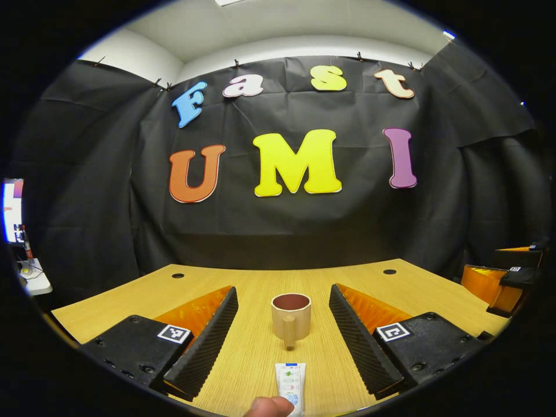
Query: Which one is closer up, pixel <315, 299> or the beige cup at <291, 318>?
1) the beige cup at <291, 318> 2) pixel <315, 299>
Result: 1) the beige cup at <291, 318>
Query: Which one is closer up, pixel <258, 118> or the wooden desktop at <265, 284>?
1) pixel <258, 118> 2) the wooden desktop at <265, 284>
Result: 2) the wooden desktop at <265, 284>
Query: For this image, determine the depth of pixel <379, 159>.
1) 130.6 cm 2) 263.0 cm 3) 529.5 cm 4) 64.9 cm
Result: 4) 64.9 cm
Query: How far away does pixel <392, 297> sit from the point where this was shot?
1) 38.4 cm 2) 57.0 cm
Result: 1) 38.4 cm
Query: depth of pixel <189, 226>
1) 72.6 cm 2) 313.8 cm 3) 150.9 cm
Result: 1) 72.6 cm
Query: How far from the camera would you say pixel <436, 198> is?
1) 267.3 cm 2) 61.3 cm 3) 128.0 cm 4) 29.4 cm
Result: 2) 61.3 cm
